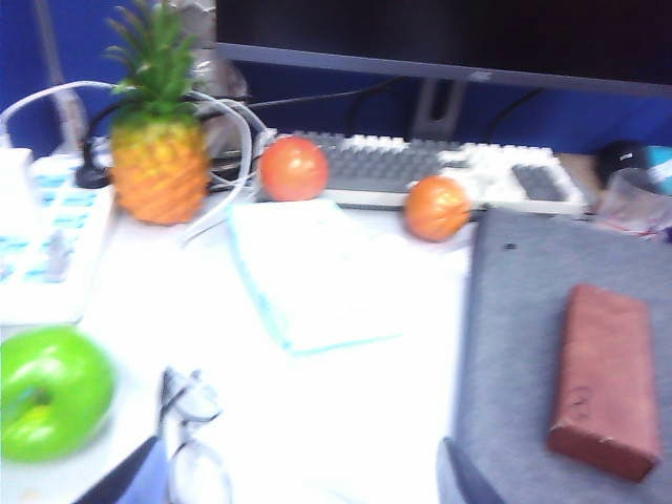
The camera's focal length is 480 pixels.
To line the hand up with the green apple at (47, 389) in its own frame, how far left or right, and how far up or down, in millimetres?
left 168 millimetres, down 128 millimetres

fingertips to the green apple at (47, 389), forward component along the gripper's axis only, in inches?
approximately 6 inches

